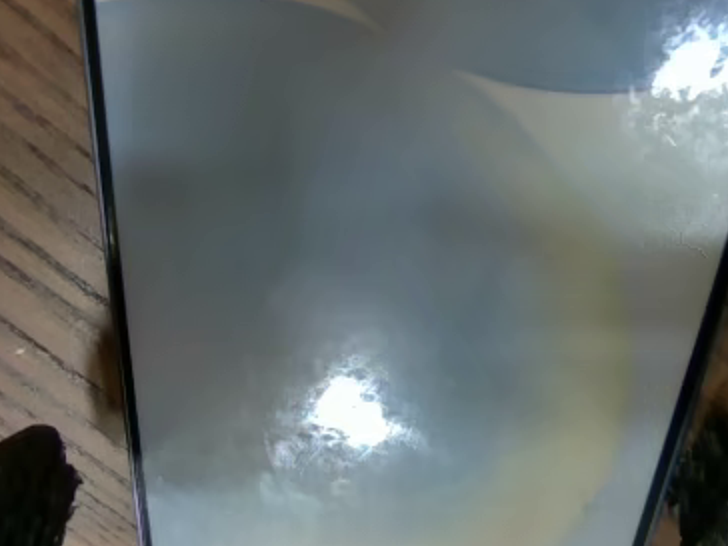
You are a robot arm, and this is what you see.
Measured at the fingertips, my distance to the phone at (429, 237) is 3.9 cm.
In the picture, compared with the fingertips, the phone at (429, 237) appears higher.
